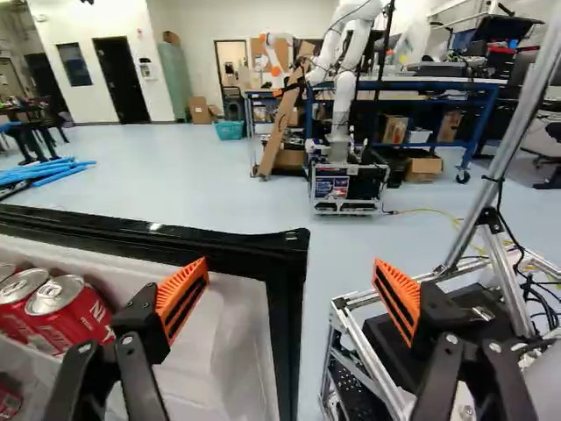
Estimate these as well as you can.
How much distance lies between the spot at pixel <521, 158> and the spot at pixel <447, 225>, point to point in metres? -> About 2.89m
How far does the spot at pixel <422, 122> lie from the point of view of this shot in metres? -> About 2.35m
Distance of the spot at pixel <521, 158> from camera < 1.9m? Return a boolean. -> False
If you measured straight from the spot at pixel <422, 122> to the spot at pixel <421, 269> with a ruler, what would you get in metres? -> About 1.91m
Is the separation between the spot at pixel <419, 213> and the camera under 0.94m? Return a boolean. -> False
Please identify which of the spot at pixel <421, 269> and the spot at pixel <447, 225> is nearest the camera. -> The spot at pixel <421, 269>
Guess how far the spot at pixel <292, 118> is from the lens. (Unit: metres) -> About 2.73m
